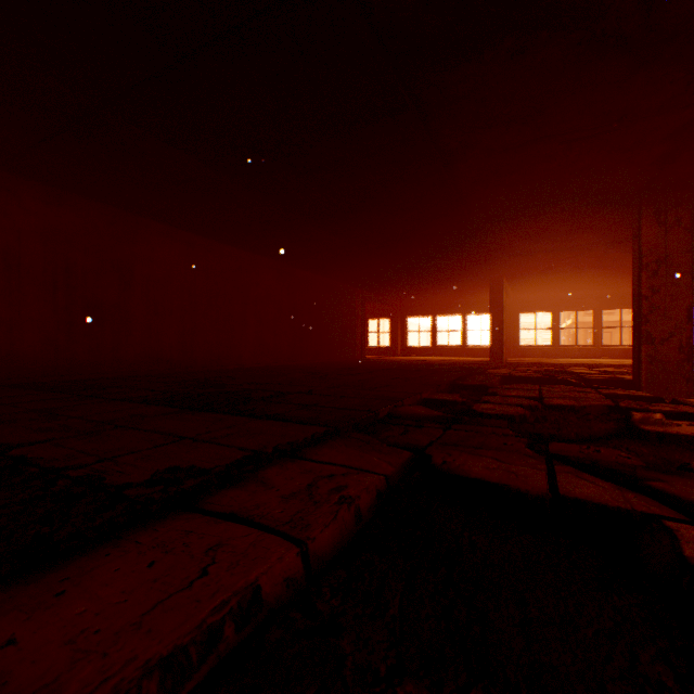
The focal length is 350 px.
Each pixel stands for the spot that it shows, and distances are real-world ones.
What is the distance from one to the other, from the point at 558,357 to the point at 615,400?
12.5 meters

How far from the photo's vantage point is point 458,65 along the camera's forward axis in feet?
9.01

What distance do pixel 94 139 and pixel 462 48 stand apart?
367 cm

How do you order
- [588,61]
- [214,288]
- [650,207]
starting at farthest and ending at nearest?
[214,288]
[650,207]
[588,61]

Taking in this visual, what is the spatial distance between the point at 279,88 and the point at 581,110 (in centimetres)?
280

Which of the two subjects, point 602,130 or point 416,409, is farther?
point 602,130

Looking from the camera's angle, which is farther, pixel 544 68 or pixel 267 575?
pixel 544 68

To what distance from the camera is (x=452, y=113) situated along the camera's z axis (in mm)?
3307

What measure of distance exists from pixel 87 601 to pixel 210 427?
1.36 meters

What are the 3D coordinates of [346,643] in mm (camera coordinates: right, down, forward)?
(-1, 583, 683)

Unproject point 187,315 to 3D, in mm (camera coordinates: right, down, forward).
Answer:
(-3039, -608, 6594)

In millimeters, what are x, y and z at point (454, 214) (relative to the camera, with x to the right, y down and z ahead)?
(1776, -2186, 5711)

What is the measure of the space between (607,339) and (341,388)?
37.5 metres

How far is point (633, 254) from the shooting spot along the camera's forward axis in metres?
5.32

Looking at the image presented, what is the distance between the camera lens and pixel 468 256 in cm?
838

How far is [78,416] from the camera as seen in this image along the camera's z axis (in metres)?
2.30

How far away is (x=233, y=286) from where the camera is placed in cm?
762

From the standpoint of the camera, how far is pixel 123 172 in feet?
14.3

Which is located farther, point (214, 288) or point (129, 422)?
point (214, 288)

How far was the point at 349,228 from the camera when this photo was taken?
21.0ft

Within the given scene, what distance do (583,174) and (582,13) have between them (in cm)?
261

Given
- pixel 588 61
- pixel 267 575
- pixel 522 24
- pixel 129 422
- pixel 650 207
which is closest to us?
pixel 267 575

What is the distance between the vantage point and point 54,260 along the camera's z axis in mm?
4770
